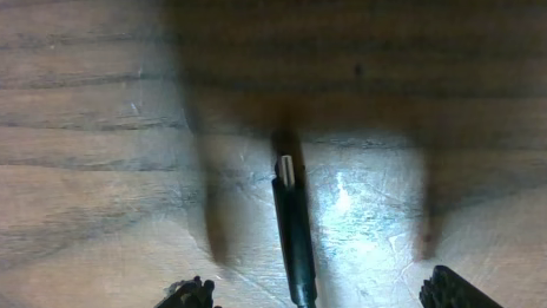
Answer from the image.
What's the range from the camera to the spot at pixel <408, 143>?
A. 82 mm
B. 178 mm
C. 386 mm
A
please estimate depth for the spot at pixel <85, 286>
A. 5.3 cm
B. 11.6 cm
B
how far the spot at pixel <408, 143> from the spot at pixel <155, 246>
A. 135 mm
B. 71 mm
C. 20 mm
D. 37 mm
B
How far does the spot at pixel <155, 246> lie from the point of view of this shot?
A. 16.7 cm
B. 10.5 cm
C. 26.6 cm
B
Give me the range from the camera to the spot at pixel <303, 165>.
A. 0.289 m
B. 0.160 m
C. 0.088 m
C
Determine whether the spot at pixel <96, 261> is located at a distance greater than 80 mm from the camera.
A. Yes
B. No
A
